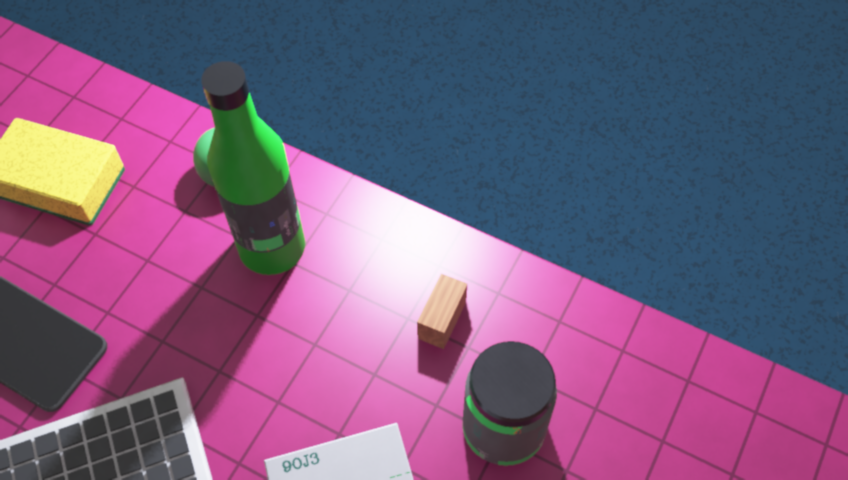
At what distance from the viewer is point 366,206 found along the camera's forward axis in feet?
2.90

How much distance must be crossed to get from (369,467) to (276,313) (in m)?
0.30

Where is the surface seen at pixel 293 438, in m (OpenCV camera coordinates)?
(-0.104, 0.159, 0.776)

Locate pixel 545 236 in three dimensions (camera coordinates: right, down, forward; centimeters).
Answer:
(22.4, -0.6, 178.6)

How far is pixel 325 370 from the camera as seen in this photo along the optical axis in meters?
0.80

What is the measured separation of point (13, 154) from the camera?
0.87 m

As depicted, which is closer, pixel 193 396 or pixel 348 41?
pixel 193 396

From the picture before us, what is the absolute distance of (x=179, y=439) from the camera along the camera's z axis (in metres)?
0.76

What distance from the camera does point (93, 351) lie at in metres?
0.81

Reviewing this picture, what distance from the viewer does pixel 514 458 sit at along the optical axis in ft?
2.44

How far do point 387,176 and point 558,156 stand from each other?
0.33 meters

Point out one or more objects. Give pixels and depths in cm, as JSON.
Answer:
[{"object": "sponge", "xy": [57, 171], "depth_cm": 86.1}, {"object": "block", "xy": [442, 311], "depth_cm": 79.4}]

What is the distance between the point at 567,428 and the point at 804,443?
0.19 meters

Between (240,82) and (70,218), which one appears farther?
(70,218)

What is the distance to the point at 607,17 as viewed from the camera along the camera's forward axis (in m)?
2.05

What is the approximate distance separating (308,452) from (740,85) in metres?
1.62

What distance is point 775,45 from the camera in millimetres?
2010
